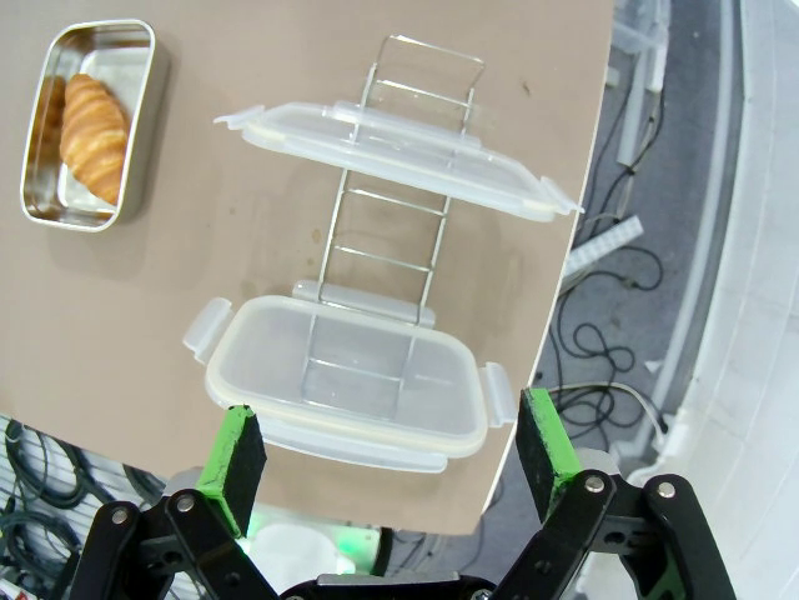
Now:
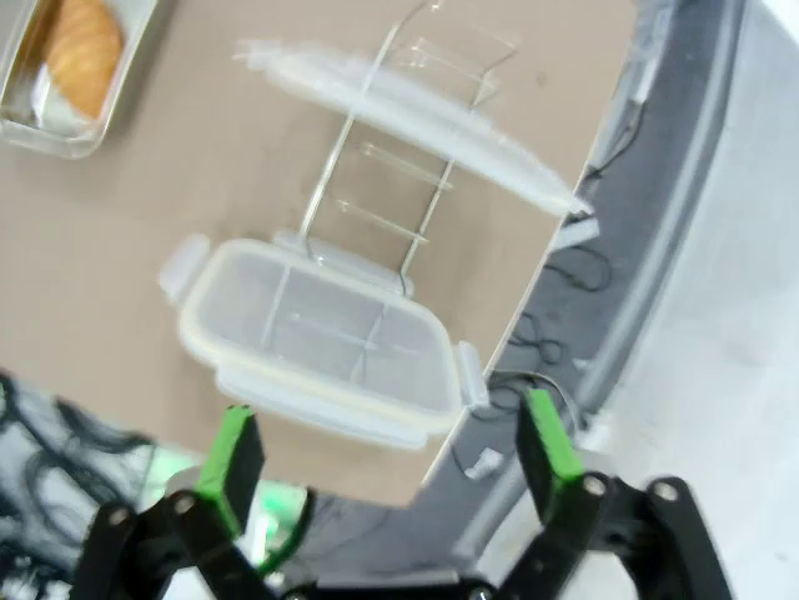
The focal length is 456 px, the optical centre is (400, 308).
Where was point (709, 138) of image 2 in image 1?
[733, 110]
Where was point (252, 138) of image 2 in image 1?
[259, 200]
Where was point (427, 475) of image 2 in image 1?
[487, 503]
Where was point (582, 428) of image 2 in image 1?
[664, 431]
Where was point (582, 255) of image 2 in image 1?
[631, 255]
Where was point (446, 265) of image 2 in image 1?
[467, 290]
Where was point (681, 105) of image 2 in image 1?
[698, 84]
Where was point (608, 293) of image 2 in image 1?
[666, 288]
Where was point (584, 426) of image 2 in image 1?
[666, 429]
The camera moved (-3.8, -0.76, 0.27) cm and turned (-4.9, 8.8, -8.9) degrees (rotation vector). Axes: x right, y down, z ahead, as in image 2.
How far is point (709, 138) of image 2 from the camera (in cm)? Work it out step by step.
In image 1: (733, 110)
Lens distortion: too large to triangulate
Depth: about 131.4 cm
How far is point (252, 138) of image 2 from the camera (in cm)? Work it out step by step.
In image 1: (259, 200)
Lens distortion: too large to triangulate
Depth: about 33.6 cm
